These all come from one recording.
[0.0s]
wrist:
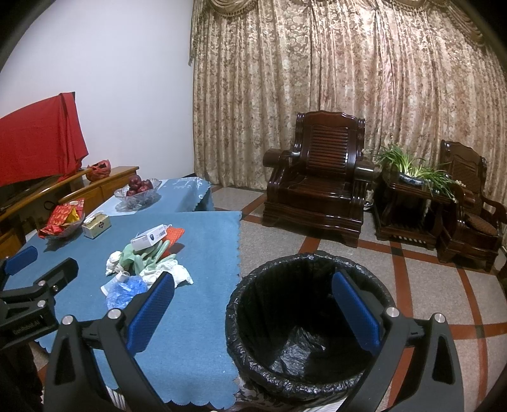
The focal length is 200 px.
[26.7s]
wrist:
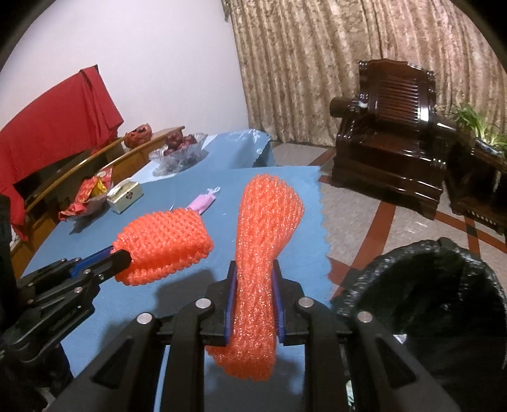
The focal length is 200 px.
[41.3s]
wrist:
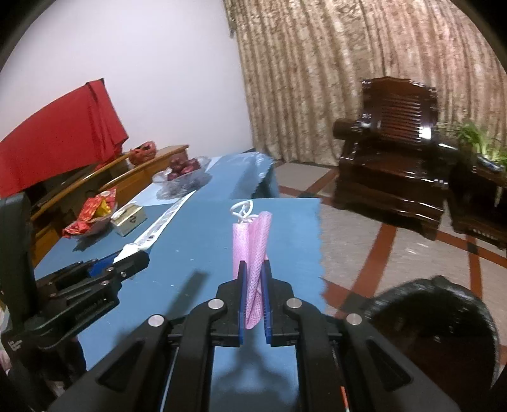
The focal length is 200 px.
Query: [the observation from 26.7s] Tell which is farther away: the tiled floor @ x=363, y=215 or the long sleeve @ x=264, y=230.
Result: The tiled floor.
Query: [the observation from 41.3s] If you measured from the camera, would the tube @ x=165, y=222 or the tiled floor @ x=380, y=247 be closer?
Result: The tube.
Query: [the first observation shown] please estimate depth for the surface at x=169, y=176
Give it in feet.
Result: 8 feet.
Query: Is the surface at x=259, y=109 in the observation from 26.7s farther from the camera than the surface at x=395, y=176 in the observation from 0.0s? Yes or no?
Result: Yes.
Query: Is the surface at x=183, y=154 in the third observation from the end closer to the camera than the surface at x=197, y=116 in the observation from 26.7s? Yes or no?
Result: No.
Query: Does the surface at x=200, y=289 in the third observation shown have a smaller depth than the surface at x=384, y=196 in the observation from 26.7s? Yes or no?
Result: Yes.
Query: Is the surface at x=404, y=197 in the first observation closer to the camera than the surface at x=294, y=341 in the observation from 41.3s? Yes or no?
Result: No.
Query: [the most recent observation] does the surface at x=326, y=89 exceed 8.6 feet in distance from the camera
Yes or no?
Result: No.
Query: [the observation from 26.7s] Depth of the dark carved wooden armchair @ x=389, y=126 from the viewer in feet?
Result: 4 feet.
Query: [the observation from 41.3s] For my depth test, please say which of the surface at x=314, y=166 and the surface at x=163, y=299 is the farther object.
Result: The surface at x=314, y=166.
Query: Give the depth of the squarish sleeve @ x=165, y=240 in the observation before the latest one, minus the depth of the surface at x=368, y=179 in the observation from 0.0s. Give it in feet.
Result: -3 feet.
